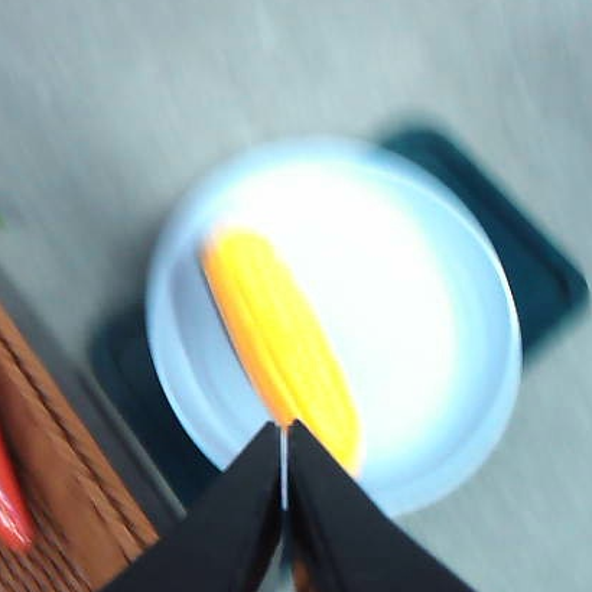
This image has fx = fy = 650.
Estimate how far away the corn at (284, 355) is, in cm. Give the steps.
Real size ≈ 4.6 cm
Endpoints: (247, 373), (325, 336)
Size in pixels = √((325 − 247)² + (373 − 336)²) = 86 px
Distance from the camera = focal length × real size ÷ size in pixels = 650 × 4.6 ÷ 86 = 34.8 cm
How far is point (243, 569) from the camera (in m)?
0.08
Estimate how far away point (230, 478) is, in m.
0.10
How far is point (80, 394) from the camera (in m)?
0.36
